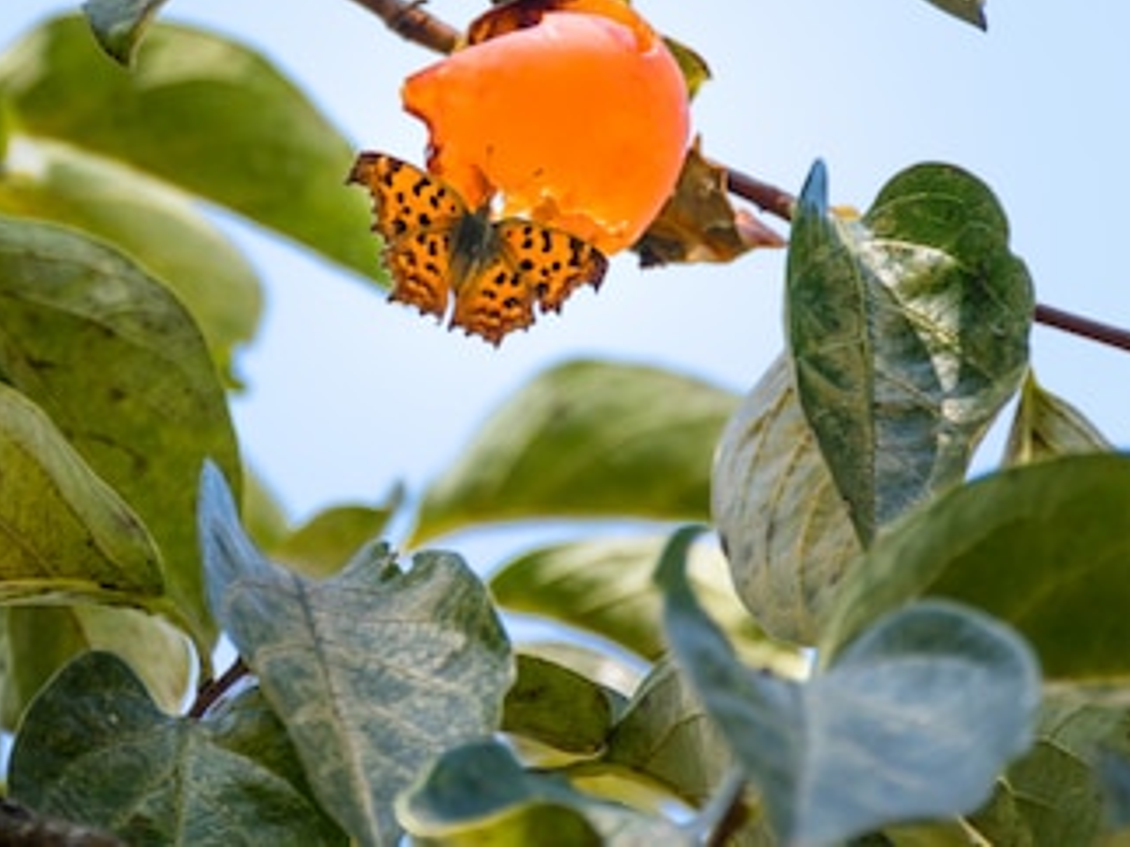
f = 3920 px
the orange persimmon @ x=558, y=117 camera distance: 78.1 cm.
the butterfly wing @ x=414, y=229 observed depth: 82.3 cm.
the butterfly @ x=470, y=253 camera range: 81.5 cm.
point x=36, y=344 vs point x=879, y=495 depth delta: 17.8 cm.
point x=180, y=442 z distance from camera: 84.1 cm.
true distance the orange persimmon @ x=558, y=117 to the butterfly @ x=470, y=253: 4.8 cm.
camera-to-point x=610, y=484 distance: 107.1 cm.
